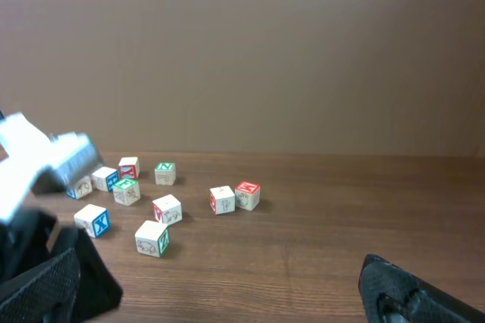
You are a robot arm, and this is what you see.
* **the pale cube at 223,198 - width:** 35 millimetres
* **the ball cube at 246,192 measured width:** 37 millimetres
